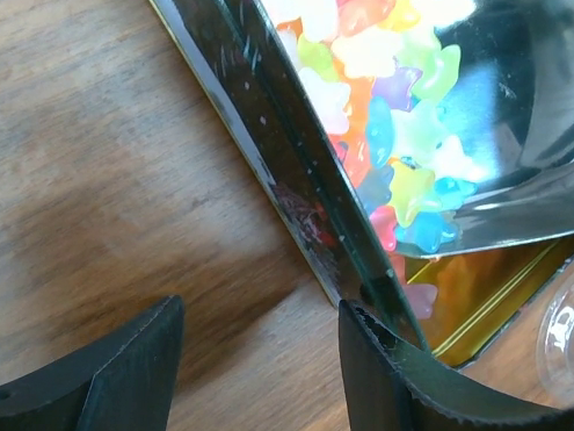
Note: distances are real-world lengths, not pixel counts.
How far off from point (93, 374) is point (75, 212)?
66 millimetres

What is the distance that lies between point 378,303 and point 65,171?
99 millimetres

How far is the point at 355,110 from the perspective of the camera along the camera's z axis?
0.145m

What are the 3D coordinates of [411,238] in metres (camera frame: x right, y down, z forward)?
(0.041, 0.008, 0.151)

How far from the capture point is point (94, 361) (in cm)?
8.8

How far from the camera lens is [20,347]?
132 millimetres

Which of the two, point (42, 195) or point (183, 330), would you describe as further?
point (183, 330)

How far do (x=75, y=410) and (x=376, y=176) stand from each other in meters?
0.110

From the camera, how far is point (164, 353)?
4.76 inches

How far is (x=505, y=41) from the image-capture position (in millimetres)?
170

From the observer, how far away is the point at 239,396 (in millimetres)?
166

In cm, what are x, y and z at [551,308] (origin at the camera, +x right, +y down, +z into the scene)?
(14.2, 5.0, 23.9)

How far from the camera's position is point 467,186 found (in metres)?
0.172

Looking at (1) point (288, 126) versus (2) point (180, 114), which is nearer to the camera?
(1) point (288, 126)

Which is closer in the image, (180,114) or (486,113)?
(180,114)

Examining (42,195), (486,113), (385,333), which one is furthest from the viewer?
(486,113)

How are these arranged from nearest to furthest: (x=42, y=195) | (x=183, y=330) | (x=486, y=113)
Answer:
1. (x=42, y=195)
2. (x=183, y=330)
3. (x=486, y=113)

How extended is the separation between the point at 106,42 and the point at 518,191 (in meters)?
0.155

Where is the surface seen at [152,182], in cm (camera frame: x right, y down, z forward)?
(-4.2, -1.0, 14.1)

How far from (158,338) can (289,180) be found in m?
0.056

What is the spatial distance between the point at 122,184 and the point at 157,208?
13 millimetres

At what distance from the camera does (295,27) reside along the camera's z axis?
13.5 centimetres

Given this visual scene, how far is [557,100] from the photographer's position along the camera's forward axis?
0.176 m
